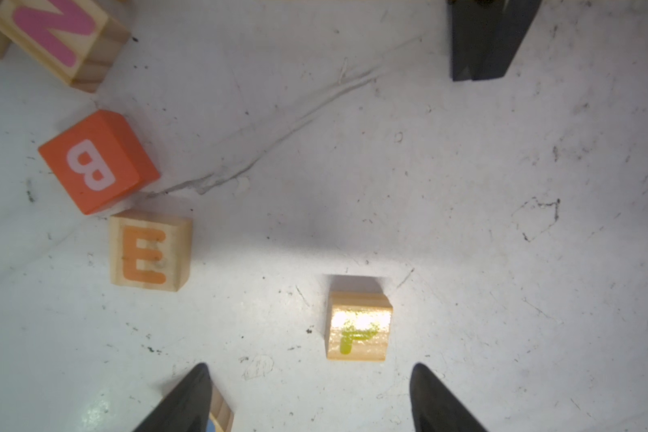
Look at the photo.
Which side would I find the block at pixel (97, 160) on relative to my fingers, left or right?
It's left for the block at pixel (97, 160).
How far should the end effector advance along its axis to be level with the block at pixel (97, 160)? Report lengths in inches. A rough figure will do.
2 in along the approach axis.
